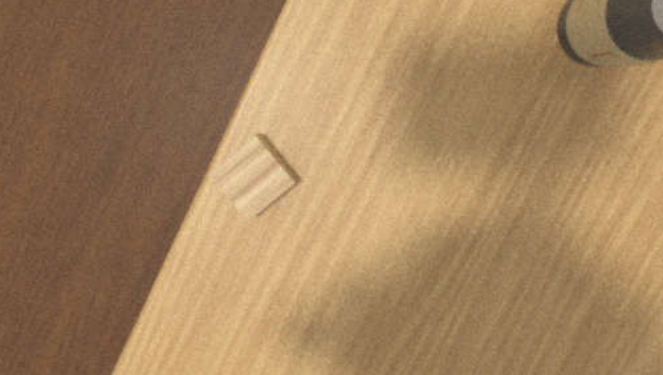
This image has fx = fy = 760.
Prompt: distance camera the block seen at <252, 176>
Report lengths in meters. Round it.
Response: 0.39 m

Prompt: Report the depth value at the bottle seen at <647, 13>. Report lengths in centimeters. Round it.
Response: 32 cm

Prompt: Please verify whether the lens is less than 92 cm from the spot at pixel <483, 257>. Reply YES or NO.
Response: YES

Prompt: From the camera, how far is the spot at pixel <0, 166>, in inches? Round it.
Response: 50 in

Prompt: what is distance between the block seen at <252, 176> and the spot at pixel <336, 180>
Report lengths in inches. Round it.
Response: 2 in

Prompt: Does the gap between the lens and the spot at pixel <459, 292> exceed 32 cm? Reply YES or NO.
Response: YES

